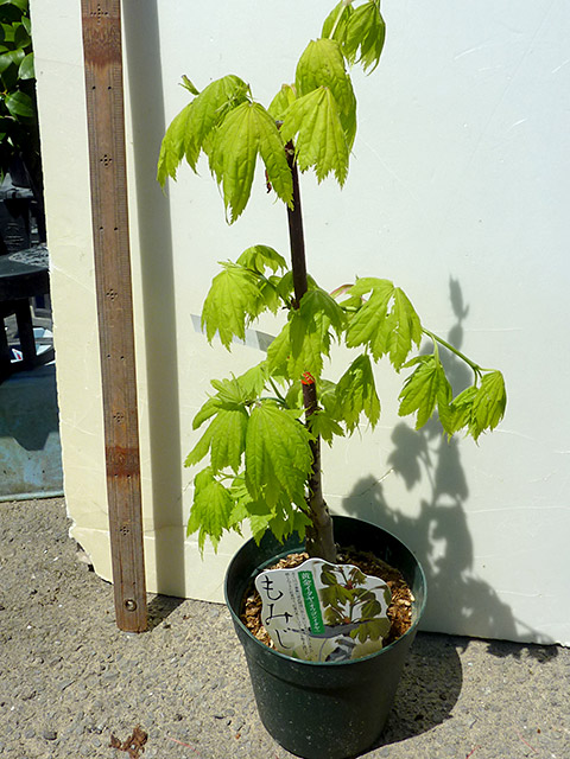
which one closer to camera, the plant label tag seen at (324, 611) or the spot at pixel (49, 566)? The plant label tag seen at (324, 611).
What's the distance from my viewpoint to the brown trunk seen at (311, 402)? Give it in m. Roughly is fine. 0.83 m.
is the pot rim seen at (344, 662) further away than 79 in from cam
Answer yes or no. No.
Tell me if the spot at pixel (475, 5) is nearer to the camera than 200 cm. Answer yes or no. Yes.
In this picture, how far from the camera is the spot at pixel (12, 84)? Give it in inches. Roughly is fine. 45 in.
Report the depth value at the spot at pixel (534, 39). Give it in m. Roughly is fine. 0.86 m.
